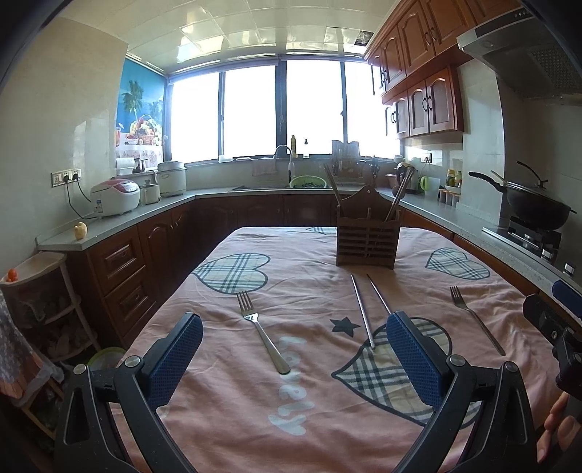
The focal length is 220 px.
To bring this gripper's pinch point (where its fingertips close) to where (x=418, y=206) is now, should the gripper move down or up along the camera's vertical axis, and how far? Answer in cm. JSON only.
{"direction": "up", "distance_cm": 26.3}

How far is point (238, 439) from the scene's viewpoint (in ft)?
0.538

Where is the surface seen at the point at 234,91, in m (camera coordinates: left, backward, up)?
(0.646, -2.074, 1.750)

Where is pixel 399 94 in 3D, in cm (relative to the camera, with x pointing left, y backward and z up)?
(-105.2, -168.6, 150.1)

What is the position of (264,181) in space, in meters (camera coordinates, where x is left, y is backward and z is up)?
(0.277, -2.225, 0.673)

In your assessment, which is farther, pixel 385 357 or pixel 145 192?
pixel 145 192

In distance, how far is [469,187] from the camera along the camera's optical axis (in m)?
1.001

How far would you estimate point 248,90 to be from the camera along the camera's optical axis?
6.837 ft

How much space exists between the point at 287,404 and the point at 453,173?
5.860ft

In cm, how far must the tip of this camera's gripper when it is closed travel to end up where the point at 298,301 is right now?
28.7

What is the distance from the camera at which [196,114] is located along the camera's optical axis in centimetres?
207.0

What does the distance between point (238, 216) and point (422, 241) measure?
1476mm

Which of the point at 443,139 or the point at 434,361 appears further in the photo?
the point at 443,139

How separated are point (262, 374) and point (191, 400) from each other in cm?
9.3

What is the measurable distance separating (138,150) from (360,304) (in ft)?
6.850

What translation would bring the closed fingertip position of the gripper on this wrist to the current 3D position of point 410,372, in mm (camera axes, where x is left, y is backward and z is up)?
(-50, 54, -17)

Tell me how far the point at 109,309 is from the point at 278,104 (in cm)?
243.8

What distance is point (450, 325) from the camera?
29.2 cm

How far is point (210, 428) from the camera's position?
6.78 inches

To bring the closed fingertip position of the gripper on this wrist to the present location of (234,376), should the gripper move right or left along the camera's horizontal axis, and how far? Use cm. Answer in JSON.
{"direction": "left", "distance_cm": 7.0}

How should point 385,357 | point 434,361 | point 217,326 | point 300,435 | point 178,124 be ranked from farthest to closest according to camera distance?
point 178,124, point 217,326, point 385,357, point 300,435, point 434,361

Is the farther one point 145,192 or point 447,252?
point 145,192

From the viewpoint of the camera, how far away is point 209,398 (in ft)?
0.692

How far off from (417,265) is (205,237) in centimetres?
175.5

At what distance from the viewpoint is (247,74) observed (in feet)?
6.562

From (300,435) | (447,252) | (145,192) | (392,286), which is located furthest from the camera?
(145,192)

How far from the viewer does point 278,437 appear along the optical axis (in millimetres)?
169
